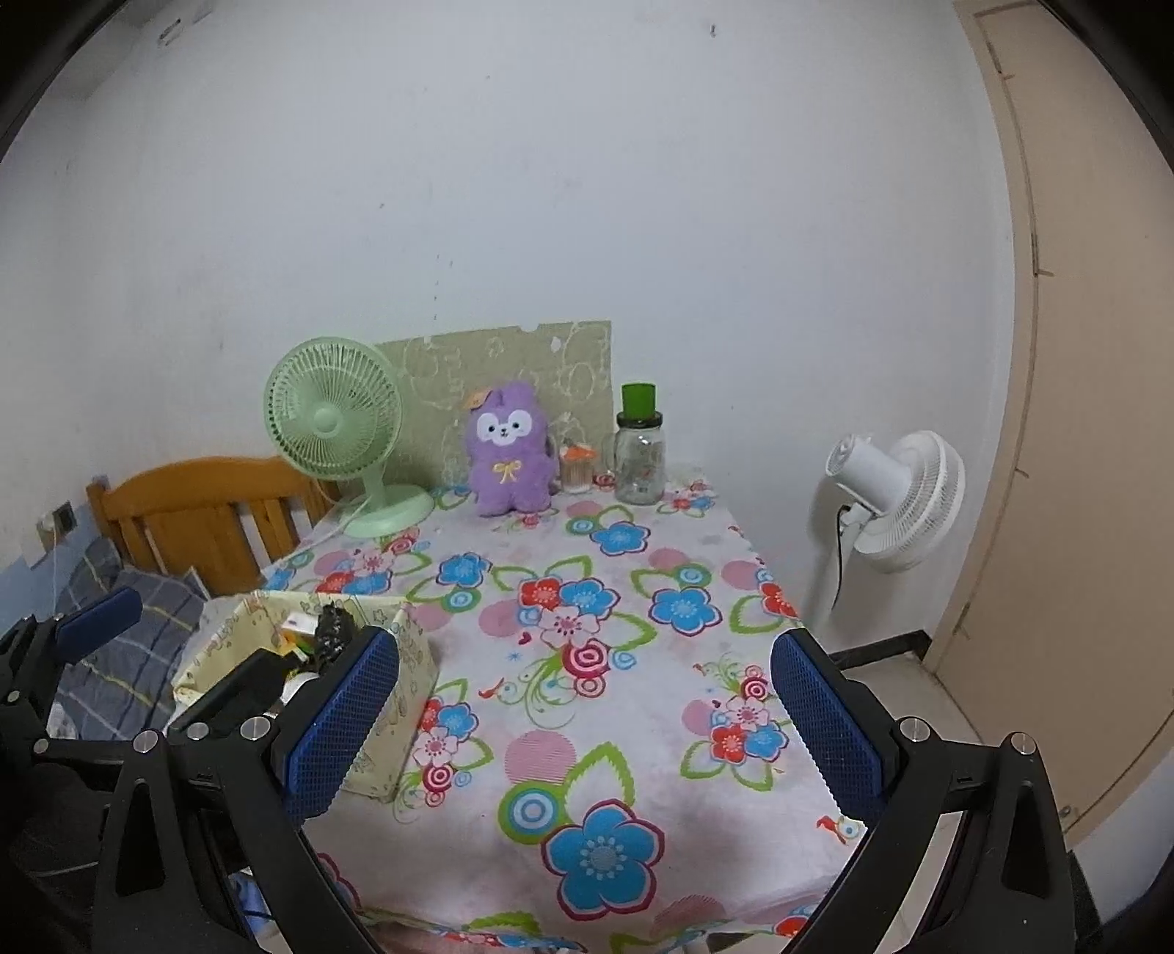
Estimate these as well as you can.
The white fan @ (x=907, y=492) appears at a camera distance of 26.1 inches.
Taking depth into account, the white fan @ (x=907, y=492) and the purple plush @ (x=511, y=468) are 27.4 inches apart.
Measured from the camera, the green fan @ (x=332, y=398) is 21.0 inches away.
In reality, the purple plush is 4.9 inches wide.
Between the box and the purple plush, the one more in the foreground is the box.
